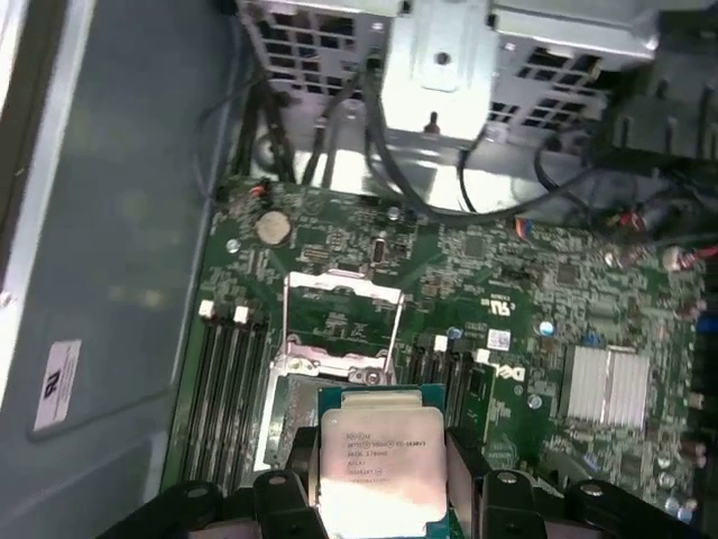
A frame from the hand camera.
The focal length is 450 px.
**Question:** Between the chip at pixel x=379, y=455 and the green board at pixel x=539, y=293, which is at greater depth?
**Answer:** green board

**Question:** How far from the camera would you say the white sticker at pixel x=55, y=386 is (cm)? Leave out the unit.
**Answer:** 15.9

**Question:** Find the distance between the point at x=21, y=256 and the green board at pixel x=539, y=293. Use cm. Leave out the unit.
**Answer:** 25.2

**Question:** Identify whichever of the point at x=434, y=393 and the point at x=421, y=257 lies farther from the camera.
**Answer:** point at x=421, y=257

**Question:** Pick the nearer of the cover at pixel x=339, y=364 and the point at x=545, y=18.
**Answer:** point at x=545, y=18

**Question:** How far off is the point at x=646, y=359 from whoever took this picture (cm)? Leave out the unit.
**Answer:** 25.8

**Question:** Check which of the point at x=21, y=256 and the point at x=214, y=241 is farther from the camera.
**Answer:** point at x=214, y=241

**Question:** Please compute the straight-line distance between the white sticker at pixel x=55, y=386 and the cover at pixel x=339, y=364. Use cm. Leave out the unit.
**Answer:** 14.3

